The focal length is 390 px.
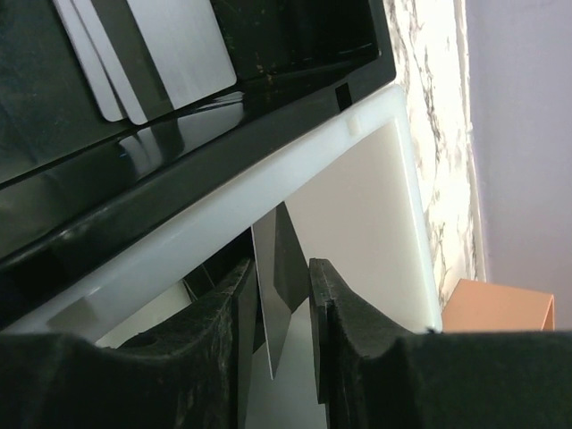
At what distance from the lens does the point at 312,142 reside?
10.4 cm

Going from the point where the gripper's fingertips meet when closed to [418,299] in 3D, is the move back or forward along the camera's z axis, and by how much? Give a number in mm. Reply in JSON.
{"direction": "forward", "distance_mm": 23}

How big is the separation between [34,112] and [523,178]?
0.450 m

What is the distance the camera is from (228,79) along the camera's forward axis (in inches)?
6.64

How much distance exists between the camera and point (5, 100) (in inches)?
4.67

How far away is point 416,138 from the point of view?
320 millimetres

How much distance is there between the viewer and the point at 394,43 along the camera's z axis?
0.928ft

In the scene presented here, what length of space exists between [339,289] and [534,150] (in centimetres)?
39.3

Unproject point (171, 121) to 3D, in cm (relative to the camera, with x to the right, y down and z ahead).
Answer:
(-4.1, -3.3, 14.1)

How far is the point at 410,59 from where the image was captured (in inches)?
11.85

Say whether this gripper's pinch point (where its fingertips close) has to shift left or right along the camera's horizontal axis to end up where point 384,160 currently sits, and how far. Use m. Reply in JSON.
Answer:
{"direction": "right", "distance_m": 0.038}

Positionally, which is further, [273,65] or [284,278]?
[284,278]

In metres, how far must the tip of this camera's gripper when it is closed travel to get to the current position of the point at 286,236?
0.050

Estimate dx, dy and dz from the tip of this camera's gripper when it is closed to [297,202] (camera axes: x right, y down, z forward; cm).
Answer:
(0.6, -2.5, 3.9)

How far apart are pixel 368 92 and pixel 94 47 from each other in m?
0.093

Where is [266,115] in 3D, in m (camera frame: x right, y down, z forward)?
(-0.004, -0.024, 0.093)

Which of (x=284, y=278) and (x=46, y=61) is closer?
(x=46, y=61)

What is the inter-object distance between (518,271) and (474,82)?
9.30 inches

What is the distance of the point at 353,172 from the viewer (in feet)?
0.519

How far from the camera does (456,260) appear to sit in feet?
1.330

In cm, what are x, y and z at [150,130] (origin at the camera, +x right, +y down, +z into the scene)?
(-4.6, -2.8, 13.3)

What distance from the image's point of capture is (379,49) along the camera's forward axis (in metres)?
0.127

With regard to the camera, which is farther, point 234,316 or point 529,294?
point 529,294

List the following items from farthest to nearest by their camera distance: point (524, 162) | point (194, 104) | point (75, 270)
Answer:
1. point (524, 162)
2. point (194, 104)
3. point (75, 270)

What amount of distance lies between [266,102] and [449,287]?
1.158ft

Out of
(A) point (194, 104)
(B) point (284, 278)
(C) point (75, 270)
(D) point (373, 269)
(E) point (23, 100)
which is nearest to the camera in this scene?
(C) point (75, 270)

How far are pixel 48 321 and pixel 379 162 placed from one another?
0.119 m
